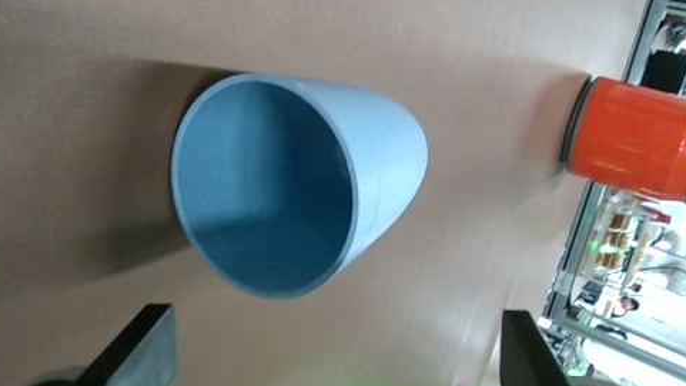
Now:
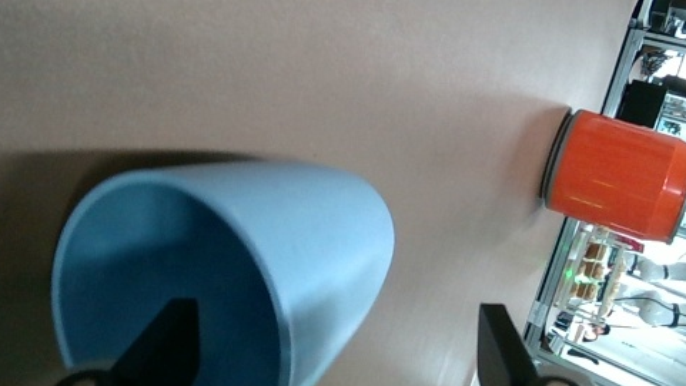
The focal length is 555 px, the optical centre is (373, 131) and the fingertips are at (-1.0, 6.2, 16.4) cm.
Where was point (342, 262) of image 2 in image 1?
[391, 165]
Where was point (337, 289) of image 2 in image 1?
[385, 185]
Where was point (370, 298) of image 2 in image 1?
[402, 206]
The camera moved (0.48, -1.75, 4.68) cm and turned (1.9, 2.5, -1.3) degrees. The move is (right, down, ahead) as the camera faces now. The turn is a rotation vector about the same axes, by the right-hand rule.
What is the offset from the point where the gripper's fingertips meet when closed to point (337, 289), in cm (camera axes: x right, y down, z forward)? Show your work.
In image 1: (385, 185)
Lens distortion: small
With the camera's turn undone = (385, 185) rotated by (-1.9, -2.5, 1.3) degrees = (359, 204)
Disparity in y = 204 - 289 = -85 px
Pixels from centre = 204 - 131 = 73 px
Depth = (focal length * move down - pixels from centre * move ahead) / disparity = (555 * (-1.75) - 73 * 4.68) / (-85) = (-971.25 - 341.64) / (-85) = -1312.89 / (-85) = 15.4 cm
Right of the camera = (x - centre x) * depth / focal length = (337 - 373) * 15.4 / 555 = -1.0 cm
Down from the camera = (y - centre y) * depth / focal length = (289 - 131) * 15.4 / 555 = 4.4 cm
Offset = (right, down, depth) - fingertips = (-1.0, 4.4, 15.4) - (-1.0, 6.2, 16.4) = (0.0, -1.8, -1.0) cm
Between the fingers? no
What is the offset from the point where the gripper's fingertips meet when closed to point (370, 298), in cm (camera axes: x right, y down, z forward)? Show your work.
In image 1: (402, 206)
Lens distortion: small
With the camera's turn undone = (402, 206) rotated by (-1.9, -2.5, 1.3) degrees = (376, 225)
Disparity in y = 225 - 298 = -73 px
Pixels from centre = 225 - 131 = 94 px
Depth = (focal length * move down - pixels from centre * move ahead) / disparity = (555 * (-1.75) - 94 * 4.68) / (-73) = (-971.25 - 439.92) / (-73) = -1411.17 / (-73) = 19.3 cm
Right of the camera = (x - centre x) * depth / focal length = (370 - 373) * 19.3 / 555 = -0.1 cm
Down from the camera = (y - centre y) * depth / focal length = (298 - 131) * 19.3 / 555 = 5.8 cm
Offset = (right, down, depth) - fingertips = (-0.1, 5.8, 19.3) - (-1.0, 6.2, 16.4) = (0.9, -0.4, 2.9) cm
Between the fingers? no
